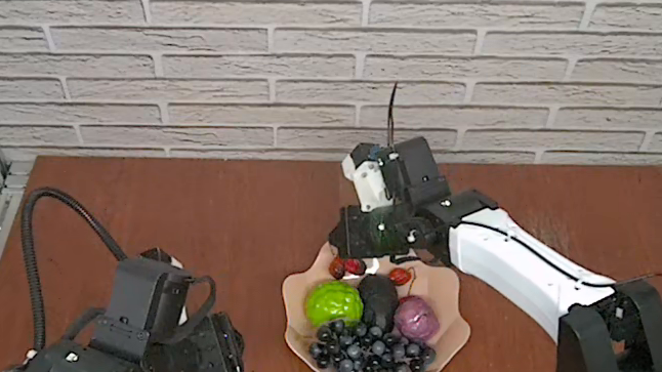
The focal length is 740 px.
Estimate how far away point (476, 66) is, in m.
1.139
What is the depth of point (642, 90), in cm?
117.3
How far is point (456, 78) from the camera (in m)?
1.156
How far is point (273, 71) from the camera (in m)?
1.145
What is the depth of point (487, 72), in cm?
114.7
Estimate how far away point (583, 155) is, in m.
1.275
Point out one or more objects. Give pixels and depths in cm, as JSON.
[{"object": "dark grape bunch", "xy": [353, 350], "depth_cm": 91.9}]
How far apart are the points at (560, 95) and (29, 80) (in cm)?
83.3
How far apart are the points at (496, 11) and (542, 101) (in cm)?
19.2
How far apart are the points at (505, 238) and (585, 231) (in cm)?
51.3
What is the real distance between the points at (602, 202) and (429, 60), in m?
0.390
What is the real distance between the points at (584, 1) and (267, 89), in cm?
48.3
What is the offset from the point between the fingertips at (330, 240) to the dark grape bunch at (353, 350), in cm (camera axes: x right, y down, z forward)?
2.6, 13.8, -11.1
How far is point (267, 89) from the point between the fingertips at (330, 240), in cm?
29.3
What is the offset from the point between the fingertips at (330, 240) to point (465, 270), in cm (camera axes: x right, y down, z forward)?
13.6, 3.3, -25.9
